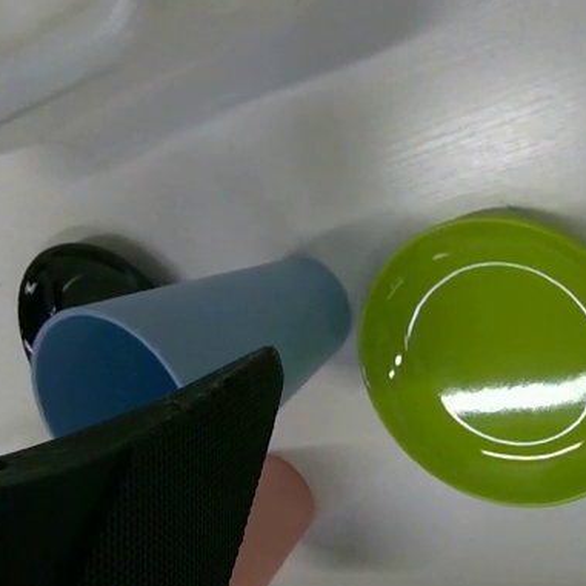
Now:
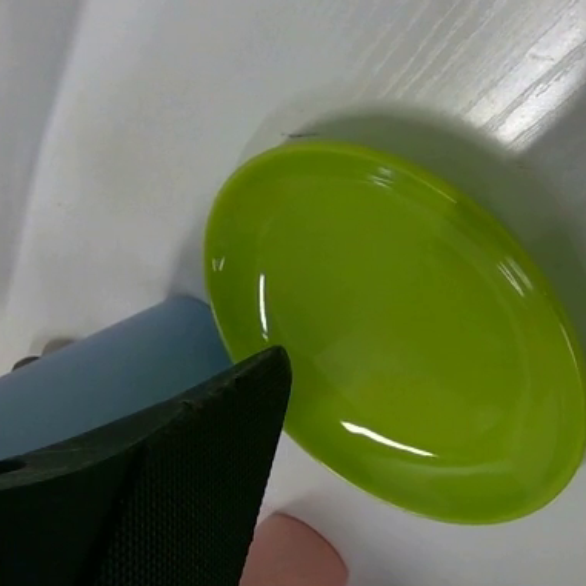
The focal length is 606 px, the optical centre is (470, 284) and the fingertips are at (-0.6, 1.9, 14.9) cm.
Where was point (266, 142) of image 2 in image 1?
[488, 203]
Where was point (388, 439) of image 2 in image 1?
[458, 420]
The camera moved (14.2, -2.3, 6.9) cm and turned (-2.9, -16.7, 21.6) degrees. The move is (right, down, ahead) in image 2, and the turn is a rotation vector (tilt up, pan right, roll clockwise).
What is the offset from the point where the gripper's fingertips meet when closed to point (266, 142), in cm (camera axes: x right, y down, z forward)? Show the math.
Match in image 1: (488, 203)
Lens distortion: small
With the camera's turn undone = (488, 203) rotated by (2.9, 16.7, -21.6) degrees = (628, 132)
Disparity in x = 628 - 266 = 362 px
Pixels from centre = 628 - 470 = 158 px
Depth = (focal length * move right - pixels from centre * move ahead) / disparity = (606 * 14.2 - 158 * 6.9) / 362 = (8605.2 - 1090.2) / 362 = 7515 / 362 = 20.8 cm
Right of the camera = (x - centre x) * depth / focal length = (266 - 470) * 20.8 / 606 = -7.0 cm
Down from the camera = (y - centre y) * depth / focal length = (142 - 284) * 20.8 / 606 = -4.9 cm
From the fingertips = (right, down, depth) - fingertips = (-7.0, -4.9, 20.8) - (-0.6, 1.9, 14.9) = (-6.4, -6.8, 5.9) cm
Between the fingers? no
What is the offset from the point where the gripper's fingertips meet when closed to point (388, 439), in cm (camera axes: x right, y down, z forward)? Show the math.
Match in image 1: (458, 420)
Lens distortion: small
With the camera's turn undone = (458, 420) rotated by (2.9, 16.7, -21.6) degrees = (682, 355)
Disparity in x = 682 - 388 = 294 px
Pixels from centre = 682 - 470 = 212 px
Depth = (focal length * move right - pixels from centre * move ahead) / disparity = (606 * 14.2 - 212 * 6.9) / 294 = (8605.2 - 1462.8) / 294 = 7142.4 / 294 = 24.3 cm
Right of the camera = (x - centre x) * depth / focal length = (388 - 470) * 24.3 / 606 = -3.3 cm
Down from the camera = (y - centre y) * depth / focal length = (439 - 284) * 24.3 / 606 = 6.2 cm
From the fingertips = (right, down, depth) - fingertips = (-3.3, 6.2, 24.3) - (-0.6, 1.9, 14.9) = (-2.7, 4.3, 9.4) cm
Between the fingers? no
